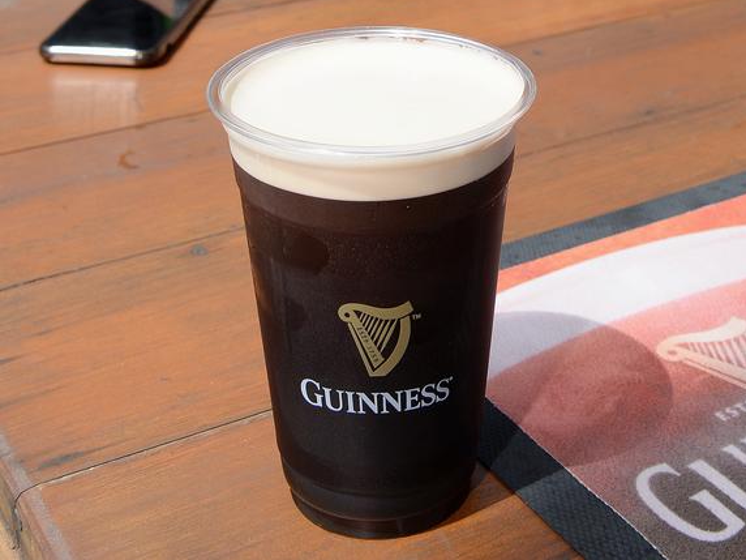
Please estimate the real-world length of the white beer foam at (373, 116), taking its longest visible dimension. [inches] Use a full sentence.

The estimate for the length of the white beer foam at (373, 116) is 3.3in.

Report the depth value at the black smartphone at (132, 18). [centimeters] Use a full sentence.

The black smartphone at (132, 18) is at a depth of 84.2cm.

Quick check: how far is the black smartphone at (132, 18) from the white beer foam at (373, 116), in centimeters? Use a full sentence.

The distance from the black smartphone at (132, 18) to the white beer foam at (373, 116) is 42.0cm.

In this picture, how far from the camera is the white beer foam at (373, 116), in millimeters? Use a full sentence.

Relative to the camera, the white beer foam at (373, 116) sits at a depth of 455mm.

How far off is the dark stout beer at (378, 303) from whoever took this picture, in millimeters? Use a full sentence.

The distance from the camera to the dark stout beer at (378, 303) is 453mm.

